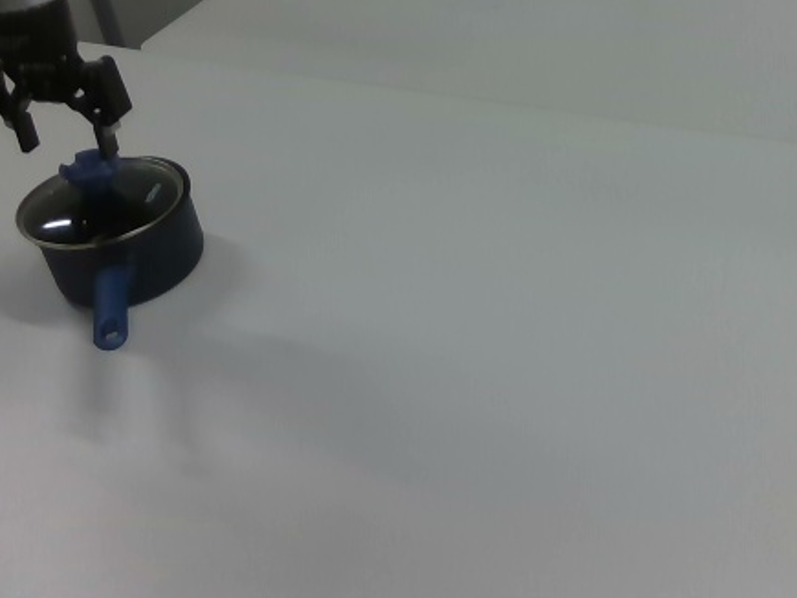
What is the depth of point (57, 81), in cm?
107.1
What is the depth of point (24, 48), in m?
1.034
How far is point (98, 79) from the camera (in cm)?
105.8
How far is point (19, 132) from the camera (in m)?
1.123
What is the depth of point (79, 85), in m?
1.090
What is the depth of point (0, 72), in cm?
109.7
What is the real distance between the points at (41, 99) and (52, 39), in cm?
8.0
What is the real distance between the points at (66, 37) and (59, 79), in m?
0.044
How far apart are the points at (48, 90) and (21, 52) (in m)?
0.051
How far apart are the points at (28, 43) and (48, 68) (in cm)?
4.3
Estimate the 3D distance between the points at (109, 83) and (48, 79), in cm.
5.6
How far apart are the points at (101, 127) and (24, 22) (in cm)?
12.7
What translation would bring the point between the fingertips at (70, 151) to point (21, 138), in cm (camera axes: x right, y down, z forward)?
-4.8, -1.3, -0.5
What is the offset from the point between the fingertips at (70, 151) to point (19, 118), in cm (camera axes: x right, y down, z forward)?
-4.8, -3.3, -1.1
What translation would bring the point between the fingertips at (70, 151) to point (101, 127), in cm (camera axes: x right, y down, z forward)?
4.4, -2.3, -3.7
